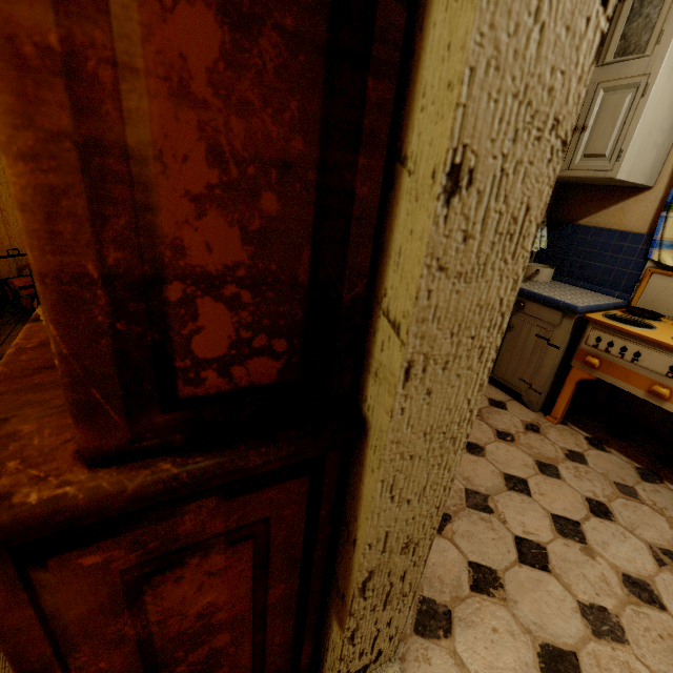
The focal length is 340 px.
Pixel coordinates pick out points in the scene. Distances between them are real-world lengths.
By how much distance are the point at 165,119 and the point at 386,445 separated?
0.53 meters

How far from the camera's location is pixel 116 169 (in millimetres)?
330

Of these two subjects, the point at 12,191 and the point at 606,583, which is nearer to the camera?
the point at 12,191

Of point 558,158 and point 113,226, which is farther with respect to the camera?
point 558,158

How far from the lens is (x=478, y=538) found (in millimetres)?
1468

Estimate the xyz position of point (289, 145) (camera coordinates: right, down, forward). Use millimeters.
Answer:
(-55, -224, 394)

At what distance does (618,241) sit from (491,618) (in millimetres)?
2524

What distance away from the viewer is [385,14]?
38cm

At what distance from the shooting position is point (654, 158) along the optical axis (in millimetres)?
2078

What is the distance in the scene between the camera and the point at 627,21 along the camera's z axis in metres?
1.86

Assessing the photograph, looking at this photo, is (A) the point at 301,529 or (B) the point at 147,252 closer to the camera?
(B) the point at 147,252

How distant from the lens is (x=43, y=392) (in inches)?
22.7

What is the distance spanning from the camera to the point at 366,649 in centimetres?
91

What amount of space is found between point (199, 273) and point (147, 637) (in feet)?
2.22

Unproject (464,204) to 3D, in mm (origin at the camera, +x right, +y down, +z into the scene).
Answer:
(165, -170, 434)

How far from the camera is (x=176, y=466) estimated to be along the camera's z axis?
0.47m

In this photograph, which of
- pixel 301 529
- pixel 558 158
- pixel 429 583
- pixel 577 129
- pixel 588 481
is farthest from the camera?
pixel 577 129

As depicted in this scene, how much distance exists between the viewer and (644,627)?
47.9 inches

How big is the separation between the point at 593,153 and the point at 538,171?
2.24 metres

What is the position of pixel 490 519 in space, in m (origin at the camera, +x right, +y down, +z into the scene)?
(0.72, 0.85, 1.56)

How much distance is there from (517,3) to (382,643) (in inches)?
53.1

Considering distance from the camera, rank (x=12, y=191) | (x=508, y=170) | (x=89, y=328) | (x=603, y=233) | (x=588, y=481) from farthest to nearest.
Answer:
(x=603, y=233) > (x=588, y=481) > (x=508, y=170) > (x=89, y=328) > (x=12, y=191)

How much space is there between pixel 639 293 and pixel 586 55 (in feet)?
8.38
